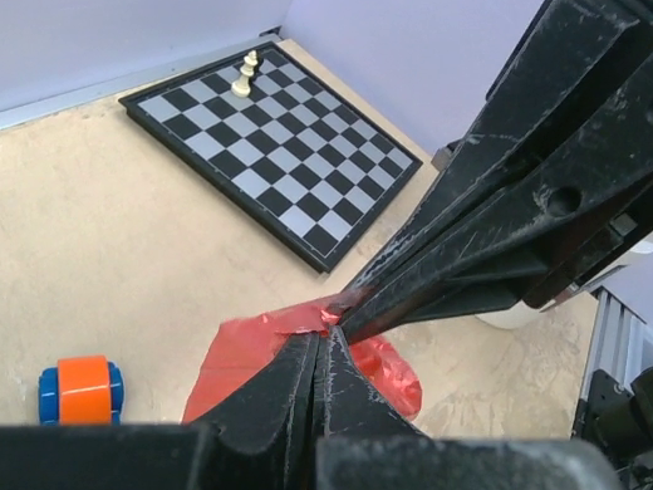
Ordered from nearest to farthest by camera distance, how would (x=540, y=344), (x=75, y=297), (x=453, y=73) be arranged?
(x=75, y=297) → (x=540, y=344) → (x=453, y=73)

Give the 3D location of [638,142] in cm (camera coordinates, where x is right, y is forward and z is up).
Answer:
(8.2, 12.4, 2.7)

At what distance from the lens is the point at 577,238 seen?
157mm

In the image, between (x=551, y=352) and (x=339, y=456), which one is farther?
(x=551, y=352)

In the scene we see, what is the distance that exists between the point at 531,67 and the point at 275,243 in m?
0.455

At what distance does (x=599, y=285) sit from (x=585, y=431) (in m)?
0.312

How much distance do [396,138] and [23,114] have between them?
0.538 metres

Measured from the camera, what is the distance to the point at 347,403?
0.086 m

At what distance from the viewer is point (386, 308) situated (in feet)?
0.497

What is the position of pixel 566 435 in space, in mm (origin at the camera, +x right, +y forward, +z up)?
(301, 591, -238)

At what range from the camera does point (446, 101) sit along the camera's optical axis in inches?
32.16

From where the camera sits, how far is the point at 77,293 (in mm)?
443

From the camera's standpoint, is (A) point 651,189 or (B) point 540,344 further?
(B) point 540,344

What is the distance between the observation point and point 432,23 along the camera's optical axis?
2.528ft

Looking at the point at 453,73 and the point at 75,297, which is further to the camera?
the point at 453,73

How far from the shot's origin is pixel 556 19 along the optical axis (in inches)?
5.27

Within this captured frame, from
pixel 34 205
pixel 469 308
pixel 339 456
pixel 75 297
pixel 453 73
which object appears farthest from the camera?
pixel 453 73

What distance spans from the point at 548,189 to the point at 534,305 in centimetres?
7.0

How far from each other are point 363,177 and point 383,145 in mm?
101

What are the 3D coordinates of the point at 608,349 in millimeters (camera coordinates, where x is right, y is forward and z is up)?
(433, 725, -161)

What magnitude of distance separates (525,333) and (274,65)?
0.546m

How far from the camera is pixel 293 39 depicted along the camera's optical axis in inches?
35.92

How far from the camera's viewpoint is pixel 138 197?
53.3cm
